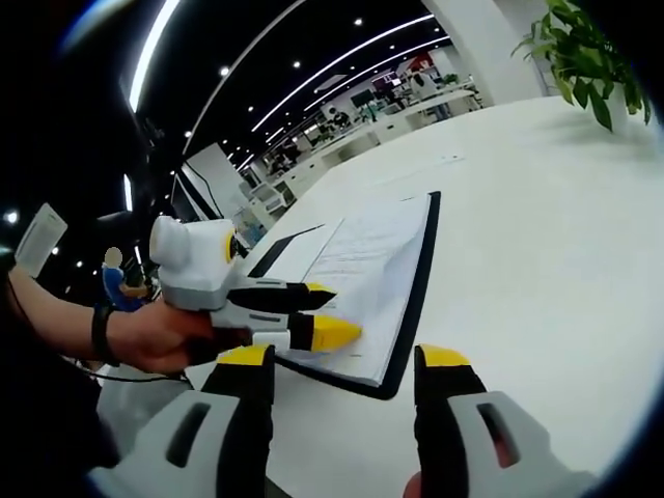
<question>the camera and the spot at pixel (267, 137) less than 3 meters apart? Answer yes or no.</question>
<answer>No</answer>
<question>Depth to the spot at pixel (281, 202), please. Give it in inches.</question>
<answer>About 128.6 inches</answer>
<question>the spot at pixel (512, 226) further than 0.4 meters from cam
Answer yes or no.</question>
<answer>No</answer>
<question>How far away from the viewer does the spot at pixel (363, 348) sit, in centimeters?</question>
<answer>About 18.5 centimeters</answer>
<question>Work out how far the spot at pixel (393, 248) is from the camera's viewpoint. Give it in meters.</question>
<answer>About 0.279 meters</answer>
